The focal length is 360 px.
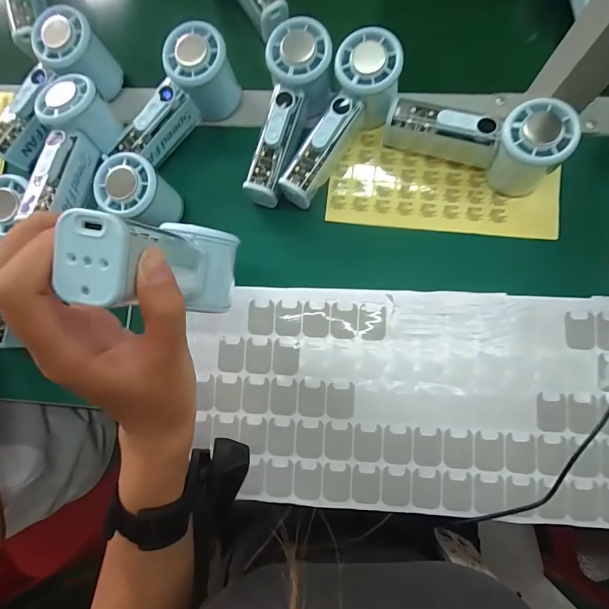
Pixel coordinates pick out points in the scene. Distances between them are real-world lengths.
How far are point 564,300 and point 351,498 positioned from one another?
0.266 metres

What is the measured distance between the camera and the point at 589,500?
0.295 meters

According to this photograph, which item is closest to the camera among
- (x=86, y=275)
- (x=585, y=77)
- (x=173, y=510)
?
(x=86, y=275)

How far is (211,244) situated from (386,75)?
21.6 cm

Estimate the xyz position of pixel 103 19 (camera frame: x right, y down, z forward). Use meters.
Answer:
(-0.337, -0.477, 0.641)

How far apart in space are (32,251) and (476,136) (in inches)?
13.16

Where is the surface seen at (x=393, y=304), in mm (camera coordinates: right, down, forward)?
(84, 1, 338)

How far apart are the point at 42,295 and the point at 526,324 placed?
35.7 centimetres

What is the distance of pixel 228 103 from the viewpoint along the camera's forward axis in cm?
38.1

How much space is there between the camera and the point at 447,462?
1.021 ft

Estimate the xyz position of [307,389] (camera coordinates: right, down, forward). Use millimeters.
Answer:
(3, 81, 332)

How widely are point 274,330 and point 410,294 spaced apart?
0.134 metres

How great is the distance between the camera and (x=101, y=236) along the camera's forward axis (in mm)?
152

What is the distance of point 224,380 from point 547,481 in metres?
0.300

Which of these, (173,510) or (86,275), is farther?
(173,510)

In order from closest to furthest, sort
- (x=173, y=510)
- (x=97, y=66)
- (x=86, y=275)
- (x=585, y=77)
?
1. (x=86, y=275)
2. (x=173, y=510)
3. (x=585, y=77)
4. (x=97, y=66)

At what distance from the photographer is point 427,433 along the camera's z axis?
1.039 feet

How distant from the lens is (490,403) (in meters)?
0.316

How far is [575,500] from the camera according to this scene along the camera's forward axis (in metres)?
0.296

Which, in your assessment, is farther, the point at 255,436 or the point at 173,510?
the point at 255,436

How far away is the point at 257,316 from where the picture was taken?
348 mm

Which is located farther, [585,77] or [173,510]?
[585,77]

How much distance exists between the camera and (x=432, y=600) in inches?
8.07
